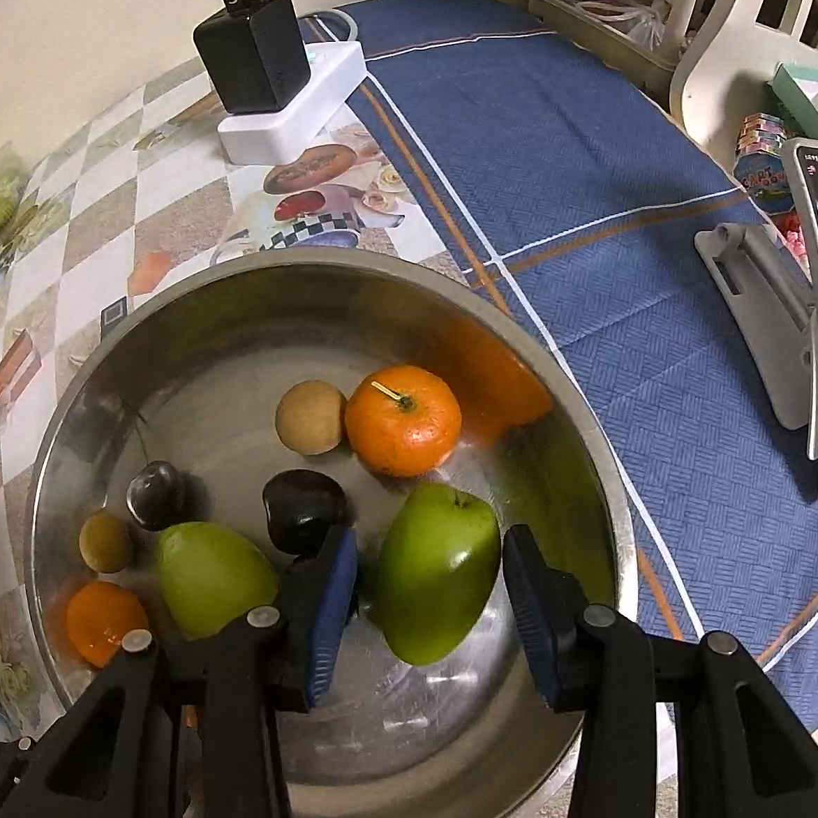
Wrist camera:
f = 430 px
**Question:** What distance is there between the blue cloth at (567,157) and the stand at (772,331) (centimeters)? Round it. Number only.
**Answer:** 14

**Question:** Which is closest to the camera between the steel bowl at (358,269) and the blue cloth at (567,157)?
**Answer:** steel bowl

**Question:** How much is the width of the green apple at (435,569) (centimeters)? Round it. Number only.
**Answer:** 3

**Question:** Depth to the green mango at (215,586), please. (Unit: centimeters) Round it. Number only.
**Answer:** 11

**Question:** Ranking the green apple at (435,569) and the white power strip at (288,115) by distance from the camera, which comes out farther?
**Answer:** white power strip

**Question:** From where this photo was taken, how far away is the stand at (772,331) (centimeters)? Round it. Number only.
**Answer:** 16

